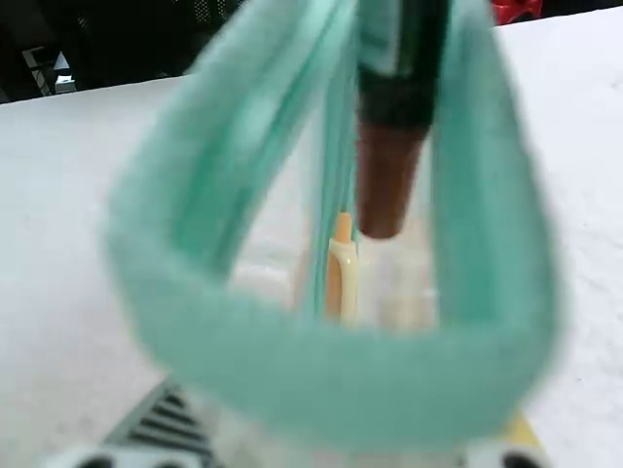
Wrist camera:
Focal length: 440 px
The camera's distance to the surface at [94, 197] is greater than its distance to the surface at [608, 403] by 11.3 cm.
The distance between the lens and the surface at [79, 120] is 41.7 cm.
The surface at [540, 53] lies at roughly 50.8 cm from the camera.
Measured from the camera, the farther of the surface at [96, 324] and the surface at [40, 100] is the surface at [40, 100].
